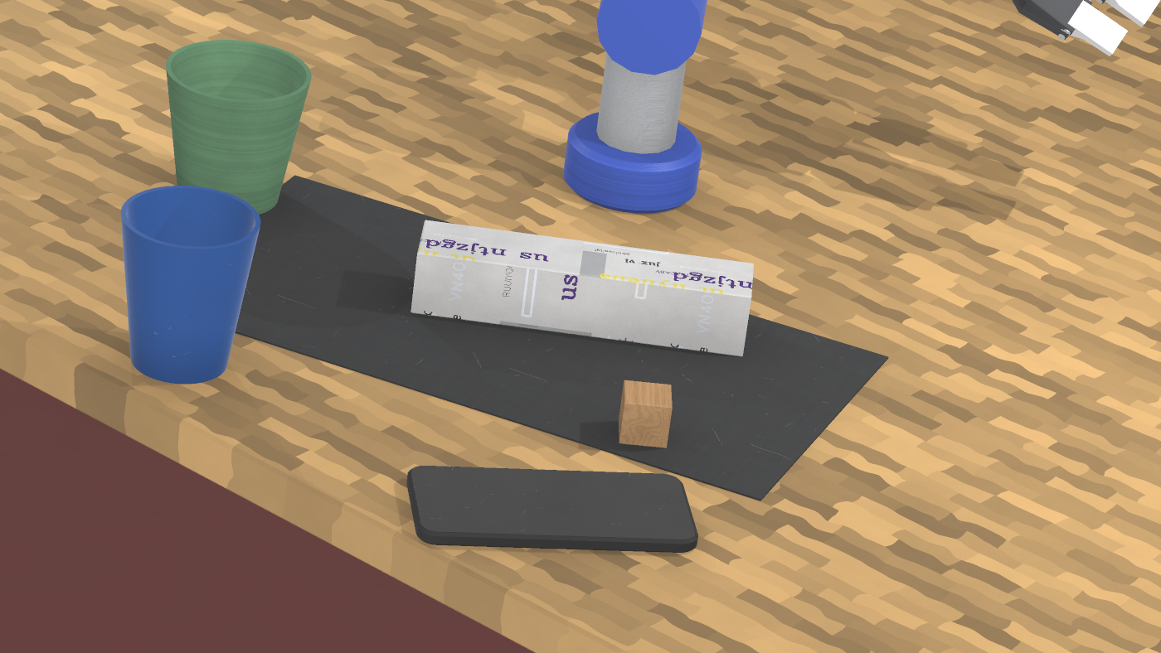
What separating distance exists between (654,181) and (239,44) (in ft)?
0.89

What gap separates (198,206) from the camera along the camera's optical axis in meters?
2.54

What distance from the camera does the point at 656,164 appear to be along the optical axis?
2.77 m

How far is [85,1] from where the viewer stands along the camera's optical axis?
297.0cm

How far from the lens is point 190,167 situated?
2.70 m

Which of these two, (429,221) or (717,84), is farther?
(717,84)

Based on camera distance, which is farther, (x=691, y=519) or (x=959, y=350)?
(x=959, y=350)

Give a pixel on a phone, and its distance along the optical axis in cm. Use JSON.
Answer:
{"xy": [551, 509], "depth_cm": 242.6}

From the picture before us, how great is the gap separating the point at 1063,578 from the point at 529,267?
1.250 feet

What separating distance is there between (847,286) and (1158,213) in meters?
0.26

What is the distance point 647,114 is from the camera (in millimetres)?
2764

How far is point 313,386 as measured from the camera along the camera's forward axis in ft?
8.32

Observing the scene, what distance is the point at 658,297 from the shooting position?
2.61m

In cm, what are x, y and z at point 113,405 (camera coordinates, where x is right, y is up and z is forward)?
(-26.5, -4.5, 251.5)

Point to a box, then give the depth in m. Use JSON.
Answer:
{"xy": [582, 287], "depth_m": 2.610}

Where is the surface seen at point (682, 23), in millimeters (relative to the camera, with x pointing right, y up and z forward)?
(62, 186, 2722)

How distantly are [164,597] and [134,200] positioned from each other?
154.7 cm

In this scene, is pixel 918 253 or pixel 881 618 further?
pixel 918 253

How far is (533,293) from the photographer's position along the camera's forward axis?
2614 millimetres
